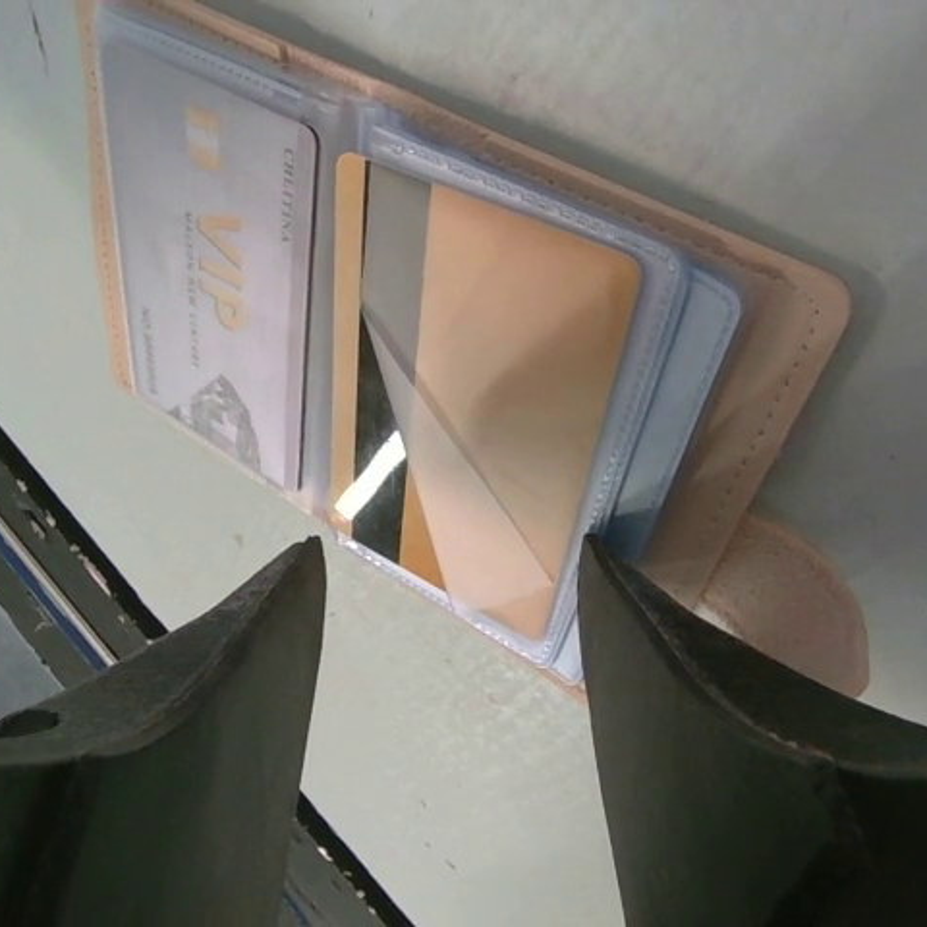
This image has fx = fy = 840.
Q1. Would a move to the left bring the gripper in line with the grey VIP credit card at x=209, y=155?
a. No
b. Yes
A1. b

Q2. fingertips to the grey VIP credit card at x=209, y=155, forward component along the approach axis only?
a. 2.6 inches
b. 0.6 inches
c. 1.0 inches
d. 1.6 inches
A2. a

